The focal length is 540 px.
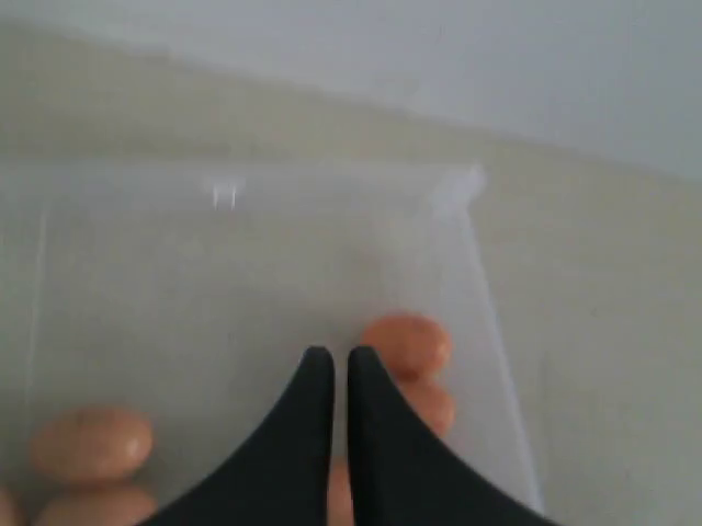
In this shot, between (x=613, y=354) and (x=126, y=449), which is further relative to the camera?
(x=613, y=354)

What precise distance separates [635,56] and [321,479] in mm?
430

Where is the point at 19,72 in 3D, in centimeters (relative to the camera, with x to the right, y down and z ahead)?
(-26.0, -13.3, 43.0)

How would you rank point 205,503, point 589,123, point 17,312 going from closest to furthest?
1. point 205,503
2. point 17,312
3. point 589,123

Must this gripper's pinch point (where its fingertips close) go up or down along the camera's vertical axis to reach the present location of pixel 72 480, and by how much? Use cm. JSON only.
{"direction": "down", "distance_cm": 8.9}

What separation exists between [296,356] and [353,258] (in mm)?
88

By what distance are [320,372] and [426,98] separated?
38.9 centimetres

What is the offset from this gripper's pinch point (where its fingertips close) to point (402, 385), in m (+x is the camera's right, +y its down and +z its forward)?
(0.032, 0.054, 0.202)

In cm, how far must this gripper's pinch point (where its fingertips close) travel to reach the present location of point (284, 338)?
25.2

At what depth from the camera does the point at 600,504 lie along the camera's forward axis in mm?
359

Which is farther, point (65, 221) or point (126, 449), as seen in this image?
point (65, 221)

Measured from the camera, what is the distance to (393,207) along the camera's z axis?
17.15 inches

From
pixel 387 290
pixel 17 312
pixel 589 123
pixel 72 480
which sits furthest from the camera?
pixel 589 123

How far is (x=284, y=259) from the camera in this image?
0.395m

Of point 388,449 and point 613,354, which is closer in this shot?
point 388,449

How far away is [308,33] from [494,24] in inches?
5.30

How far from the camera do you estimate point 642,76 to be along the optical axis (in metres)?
0.420

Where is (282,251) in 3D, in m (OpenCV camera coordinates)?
(-0.049, 0.008, 0.398)

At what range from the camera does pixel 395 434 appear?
0.267 ft

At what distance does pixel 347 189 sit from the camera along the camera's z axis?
17.13 inches

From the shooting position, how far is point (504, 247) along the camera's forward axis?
0.439 meters

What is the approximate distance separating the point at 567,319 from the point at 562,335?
0.015 metres

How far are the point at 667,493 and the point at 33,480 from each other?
0.399 m

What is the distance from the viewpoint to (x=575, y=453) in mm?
370

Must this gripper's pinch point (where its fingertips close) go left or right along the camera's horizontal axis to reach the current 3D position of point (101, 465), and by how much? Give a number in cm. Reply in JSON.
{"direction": "left", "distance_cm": 12.3}

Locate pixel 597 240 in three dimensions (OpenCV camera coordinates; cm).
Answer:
(21.0, 0.0, 46.2)

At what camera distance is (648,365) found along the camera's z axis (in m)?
0.414
